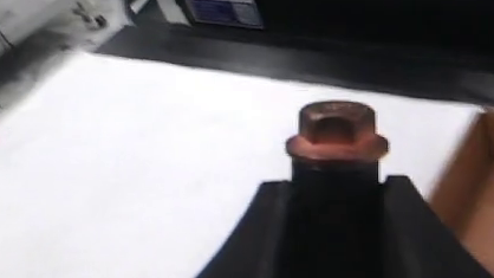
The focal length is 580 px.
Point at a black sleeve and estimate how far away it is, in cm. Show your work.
Pixel: (336, 262)
Endpoints: (287, 237), (379, 237)
Size in pixels = 379 - 287 = 92 px
Real size: about 1.7 cm
Depth = focal length * real size / size in pixels = 580 * 1.7 / 92 = 10.7 cm
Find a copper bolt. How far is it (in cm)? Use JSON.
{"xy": [338, 133], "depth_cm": 10.7}
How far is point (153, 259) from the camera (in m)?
0.43
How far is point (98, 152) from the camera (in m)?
0.55
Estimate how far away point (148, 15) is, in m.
0.80
